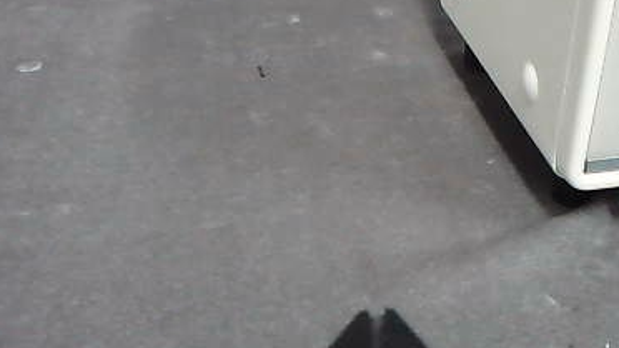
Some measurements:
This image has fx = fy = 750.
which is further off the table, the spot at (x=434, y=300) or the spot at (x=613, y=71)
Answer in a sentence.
The one that's higher is the spot at (x=613, y=71).

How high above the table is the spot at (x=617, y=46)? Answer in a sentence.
The spot at (x=617, y=46) is 0.094m above the table.

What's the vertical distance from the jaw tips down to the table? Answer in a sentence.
To bring its tips level with the table, the hand must descend 0.123m.

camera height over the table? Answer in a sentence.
The lens's height over the table is 0.215m.

